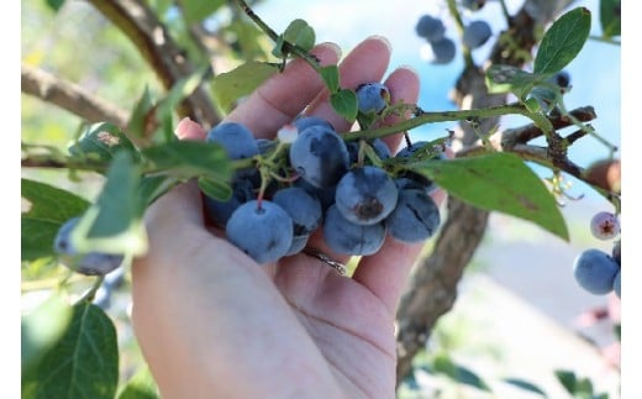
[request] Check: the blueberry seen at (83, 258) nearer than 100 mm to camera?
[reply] No
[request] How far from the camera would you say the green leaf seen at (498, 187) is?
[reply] Maybe 299 mm.
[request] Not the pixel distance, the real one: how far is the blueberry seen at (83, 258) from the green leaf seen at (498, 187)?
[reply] Somewhere around 106 mm.
